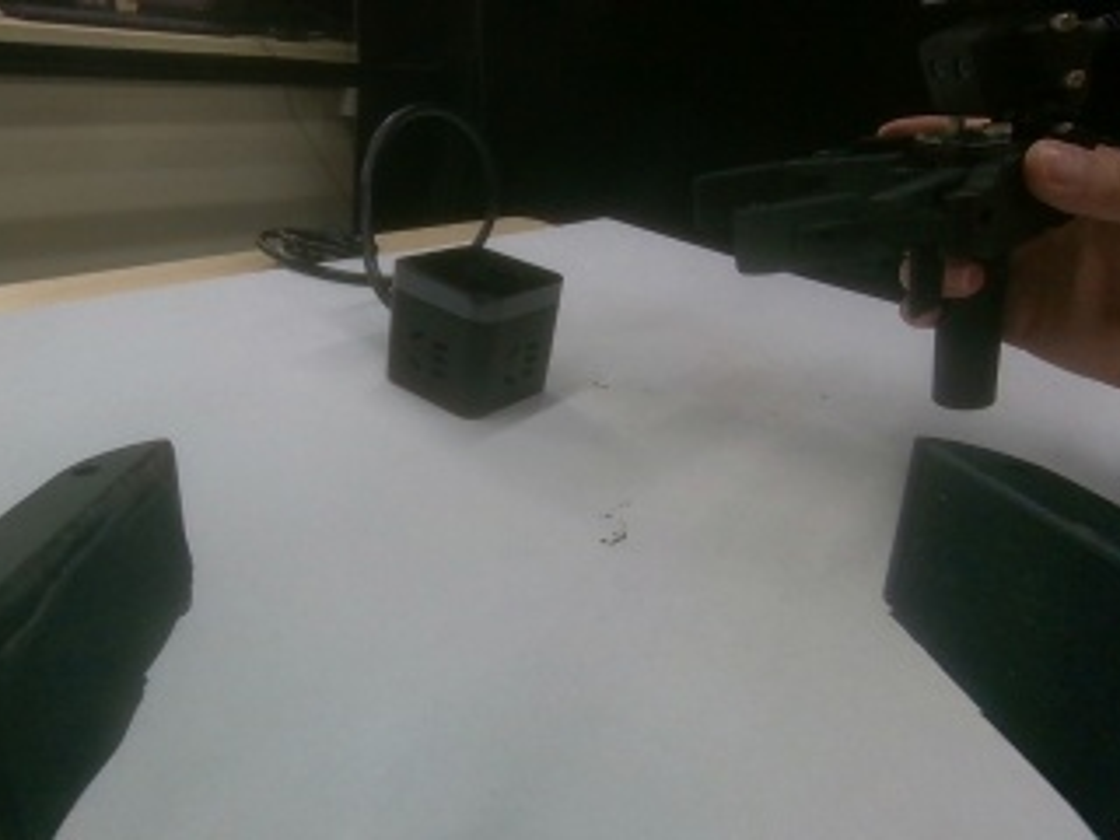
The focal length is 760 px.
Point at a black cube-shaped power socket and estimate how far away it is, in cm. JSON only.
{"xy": [474, 306], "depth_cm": 31.0}
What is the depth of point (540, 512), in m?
0.276
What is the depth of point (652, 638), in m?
0.223
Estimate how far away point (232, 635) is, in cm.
20.7
